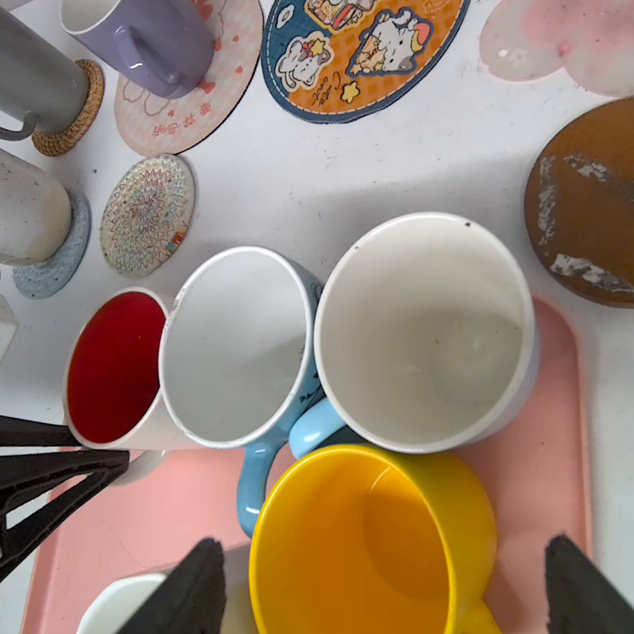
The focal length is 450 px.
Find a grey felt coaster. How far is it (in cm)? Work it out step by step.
Location: (39, 278)
Edge pixels: (26, 296), (88, 204)
Size in pixels = sqrt((88 - 26)^2 + (296 - 204)^2) = 111 px
Physical size ≈ 10.4 cm
Distance from the camera = focal length * physical size / size in pixels = 450 * 10.4 / 111 = 42.2 cm
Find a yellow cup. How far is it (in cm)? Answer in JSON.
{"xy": [374, 543], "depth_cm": 24.5}
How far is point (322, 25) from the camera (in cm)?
36.6
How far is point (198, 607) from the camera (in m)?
0.083
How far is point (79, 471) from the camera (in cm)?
24.5
